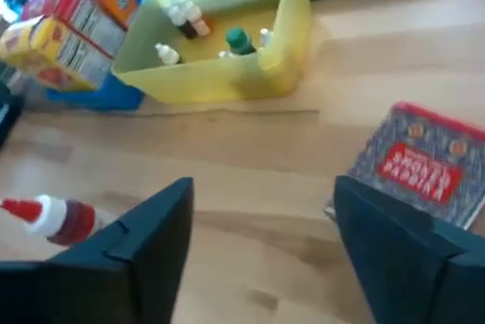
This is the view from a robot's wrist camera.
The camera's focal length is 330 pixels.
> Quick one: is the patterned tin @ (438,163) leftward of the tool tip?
no
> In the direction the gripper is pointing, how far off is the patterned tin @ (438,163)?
2.4 in
